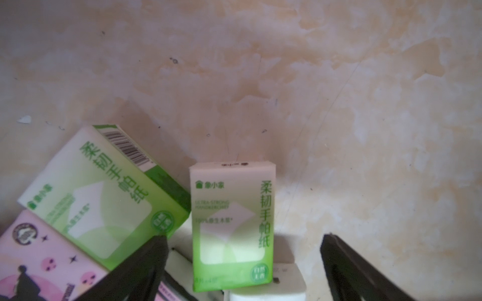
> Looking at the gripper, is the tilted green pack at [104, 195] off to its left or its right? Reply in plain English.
Horizontally, the tilted green pack at [104, 195] is offset from the gripper to the left.
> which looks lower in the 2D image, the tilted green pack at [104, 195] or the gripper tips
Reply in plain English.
In the 2D image, the gripper tips appear lower than the tilted green pack at [104, 195].
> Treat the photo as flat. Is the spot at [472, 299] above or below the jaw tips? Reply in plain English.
The spot at [472, 299] appears below the jaw tips in the photo.
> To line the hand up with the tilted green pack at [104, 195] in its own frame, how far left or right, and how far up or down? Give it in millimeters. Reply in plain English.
In the gripper's own frame, pointing the fingers straight at the tilted green pack at [104, 195] calls for a shift of 73 mm to the left and 28 mm up.
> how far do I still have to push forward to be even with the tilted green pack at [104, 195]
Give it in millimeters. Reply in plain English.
Depth-wise, along the approach, the tilted green pack at [104, 195] lies in front of the fingers by 6 mm.
